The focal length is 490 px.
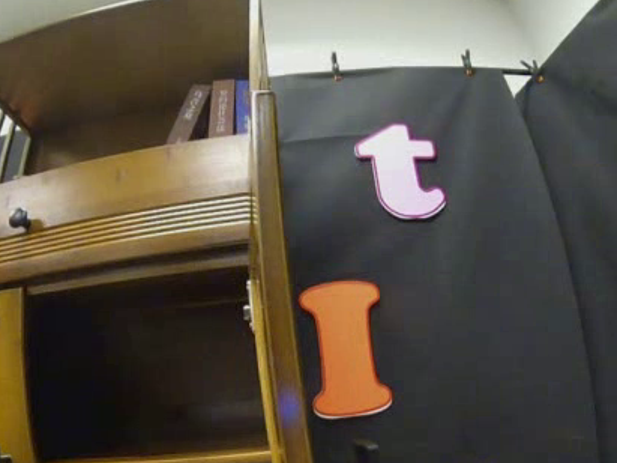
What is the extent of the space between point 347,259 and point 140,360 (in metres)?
0.52

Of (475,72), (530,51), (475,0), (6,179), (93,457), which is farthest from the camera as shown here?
(475,0)

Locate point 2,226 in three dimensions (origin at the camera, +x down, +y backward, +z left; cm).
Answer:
(-3.1, -53.7, 39.7)

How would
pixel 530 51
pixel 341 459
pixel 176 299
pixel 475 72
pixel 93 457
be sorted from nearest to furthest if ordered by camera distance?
pixel 93 457, pixel 176 299, pixel 341 459, pixel 475 72, pixel 530 51

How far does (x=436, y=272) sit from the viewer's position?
3.478 ft

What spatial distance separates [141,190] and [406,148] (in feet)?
2.67

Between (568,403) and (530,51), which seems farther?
(530,51)

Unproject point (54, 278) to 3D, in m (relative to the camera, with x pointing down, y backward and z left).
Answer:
(0.047, -0.511, 0.300)

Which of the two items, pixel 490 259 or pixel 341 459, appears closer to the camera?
pixel 341 459

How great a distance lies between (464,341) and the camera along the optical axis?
0.98m

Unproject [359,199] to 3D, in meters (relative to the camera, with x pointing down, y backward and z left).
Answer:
(-0.089, -1.144, -0.120)

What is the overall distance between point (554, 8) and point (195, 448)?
2.39 meters

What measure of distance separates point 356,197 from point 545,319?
0.55 m

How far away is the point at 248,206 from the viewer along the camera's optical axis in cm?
52.9

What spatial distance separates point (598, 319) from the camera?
93.4 centimetres

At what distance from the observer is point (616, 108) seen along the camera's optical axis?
92.7 centimetres

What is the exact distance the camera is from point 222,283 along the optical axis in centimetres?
59.3

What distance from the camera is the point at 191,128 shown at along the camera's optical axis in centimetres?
85.9

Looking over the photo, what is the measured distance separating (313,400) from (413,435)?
233 millimetres

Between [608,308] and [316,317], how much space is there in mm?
659

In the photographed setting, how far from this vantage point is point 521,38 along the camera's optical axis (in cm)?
215.2

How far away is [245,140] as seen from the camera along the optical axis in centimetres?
58.0

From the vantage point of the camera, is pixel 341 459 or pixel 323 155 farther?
pixel 323 155
